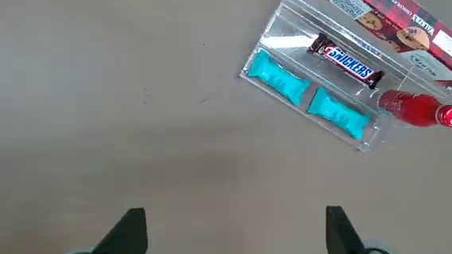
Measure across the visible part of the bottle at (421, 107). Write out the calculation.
Actual size ≈ 4.9 cm
Edge pixels: (419, 126), (423, 94)
Size in the image = √((423 − 419)² + (126 − 94)²) = 32 px
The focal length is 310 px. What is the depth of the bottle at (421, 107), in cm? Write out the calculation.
Depth = focal length × actual size / size in the image = 310 × 4.9 / 32 = 47.5 cm
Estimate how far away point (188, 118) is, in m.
0.651
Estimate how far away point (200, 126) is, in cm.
65.3
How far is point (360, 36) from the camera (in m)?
0.512
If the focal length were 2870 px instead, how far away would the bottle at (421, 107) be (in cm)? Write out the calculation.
Depth = focal length × actual size / size in the image = 2870 × 4.9 / 32 = 439.5 cm
